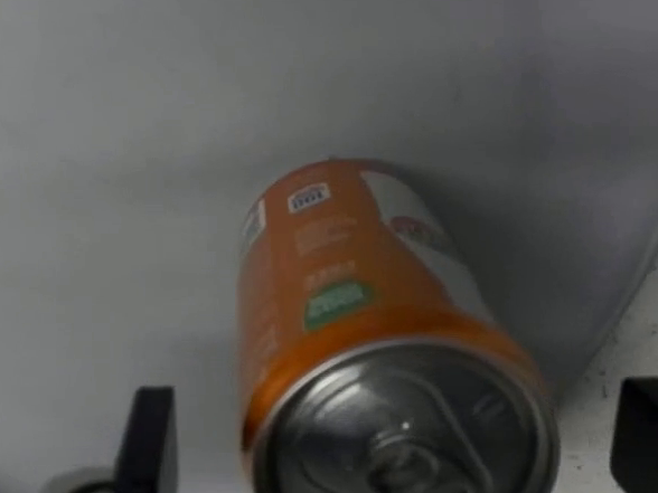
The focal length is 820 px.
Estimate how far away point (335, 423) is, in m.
0.140
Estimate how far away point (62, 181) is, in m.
0.229
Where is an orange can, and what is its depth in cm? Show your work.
Pixel: (396, 428)
Endpoints: (244, 412), (500, 330)
Apparent span = sqrt((500 - 244)^2 + (412 - 330)^2) = 269 px
True span: about 4.6 cm
Distance from the camera = focal length * true span / apparent span = 820 * 4.6 / 269 = 14.0 cm
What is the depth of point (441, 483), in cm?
14.5
